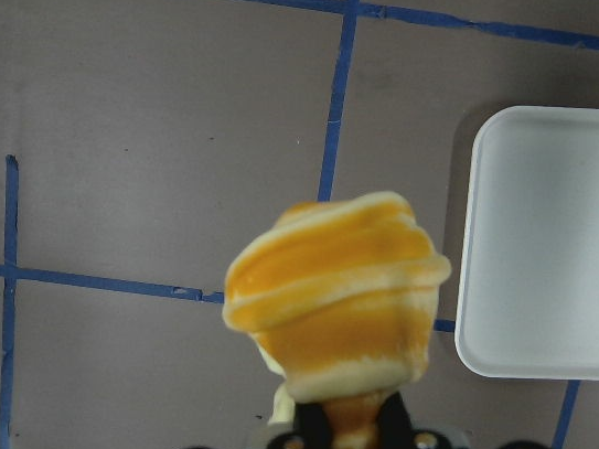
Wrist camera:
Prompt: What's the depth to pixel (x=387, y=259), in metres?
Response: I'd say 0.128 metres.

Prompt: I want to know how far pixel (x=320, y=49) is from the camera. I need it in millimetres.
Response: Close to 385 millimetres.

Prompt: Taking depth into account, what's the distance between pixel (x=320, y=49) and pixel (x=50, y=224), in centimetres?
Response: That's roughly 25.5 centimetres.

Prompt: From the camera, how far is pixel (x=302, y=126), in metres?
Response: 0.397 metres.

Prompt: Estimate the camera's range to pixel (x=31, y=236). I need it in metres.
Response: Roughly 0.416 metres from the viewpoint.

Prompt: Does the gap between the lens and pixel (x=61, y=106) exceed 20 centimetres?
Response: Yes.

